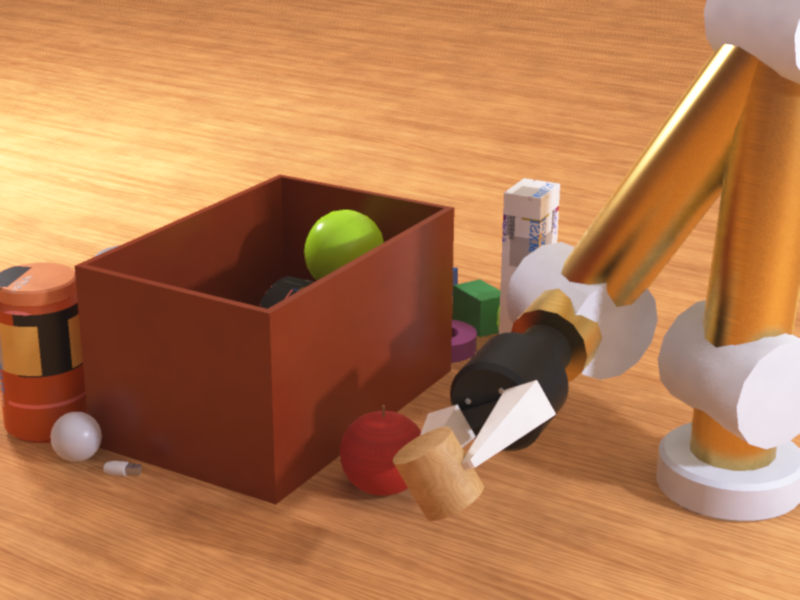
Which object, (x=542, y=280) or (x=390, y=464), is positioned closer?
(x=390, y=464)

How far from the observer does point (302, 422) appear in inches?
46.34

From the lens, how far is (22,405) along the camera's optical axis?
1243 mm

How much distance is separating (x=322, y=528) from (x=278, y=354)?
143 millimetres

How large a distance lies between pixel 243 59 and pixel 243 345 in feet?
5.317

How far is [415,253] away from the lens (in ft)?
4.236

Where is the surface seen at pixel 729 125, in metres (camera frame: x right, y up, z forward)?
(0.249, 0.132, 1.076)

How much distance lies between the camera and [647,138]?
7.152 feet

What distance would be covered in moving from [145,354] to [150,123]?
1.123m

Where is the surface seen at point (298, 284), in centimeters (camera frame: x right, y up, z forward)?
(-9.8, 1.5, 137.2)

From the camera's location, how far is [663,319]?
5.012ft

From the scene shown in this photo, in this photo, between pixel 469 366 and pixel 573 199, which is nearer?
pixel 469 366

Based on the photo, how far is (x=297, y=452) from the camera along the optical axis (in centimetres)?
118.0

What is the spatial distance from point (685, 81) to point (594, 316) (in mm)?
1434

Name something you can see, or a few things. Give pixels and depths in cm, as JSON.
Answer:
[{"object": "jar", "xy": [39, 349], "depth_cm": 122.2}, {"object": "ball", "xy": [76, 436], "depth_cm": 120.8}]

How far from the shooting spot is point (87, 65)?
8.570ft

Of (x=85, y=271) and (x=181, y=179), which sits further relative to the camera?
(x=181, y=179)

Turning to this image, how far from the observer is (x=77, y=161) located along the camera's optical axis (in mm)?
2054
